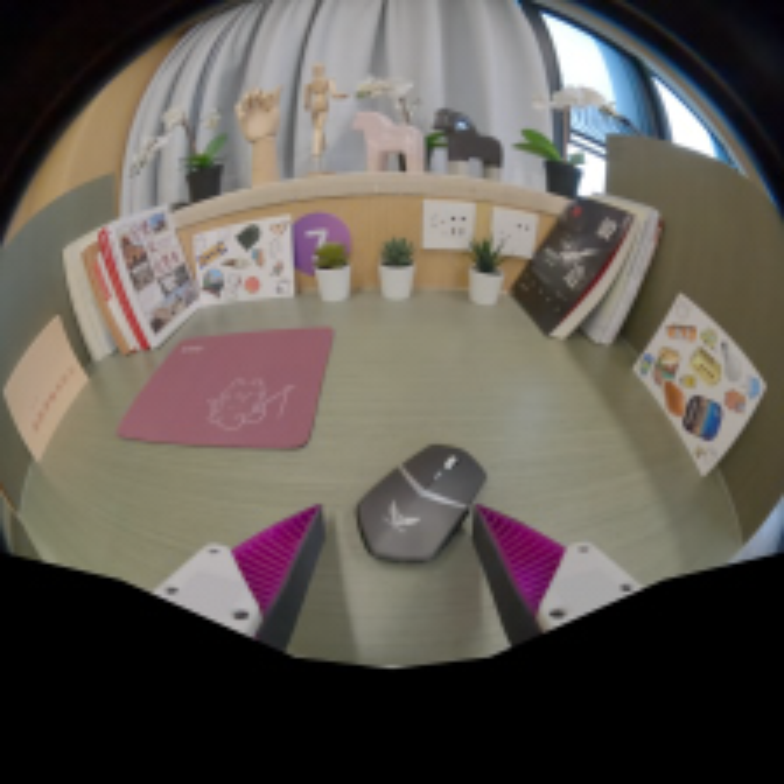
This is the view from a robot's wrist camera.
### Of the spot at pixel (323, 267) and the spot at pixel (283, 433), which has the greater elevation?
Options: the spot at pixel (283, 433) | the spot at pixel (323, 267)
the spot at pixel (323, 267)

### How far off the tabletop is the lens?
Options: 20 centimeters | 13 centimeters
20 centimeters

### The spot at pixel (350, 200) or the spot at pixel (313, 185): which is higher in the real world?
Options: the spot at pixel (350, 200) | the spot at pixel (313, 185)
the spot at pixel (313, 185)

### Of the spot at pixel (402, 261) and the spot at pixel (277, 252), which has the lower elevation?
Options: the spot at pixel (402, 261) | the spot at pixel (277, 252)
the spot at pixel (402, 261)

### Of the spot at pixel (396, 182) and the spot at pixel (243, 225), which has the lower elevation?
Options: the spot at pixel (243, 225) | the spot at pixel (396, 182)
the spot at pixel (243, 225)

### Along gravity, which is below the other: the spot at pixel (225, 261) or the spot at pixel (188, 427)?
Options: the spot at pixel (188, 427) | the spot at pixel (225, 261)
the spot at pixel (188, 427)

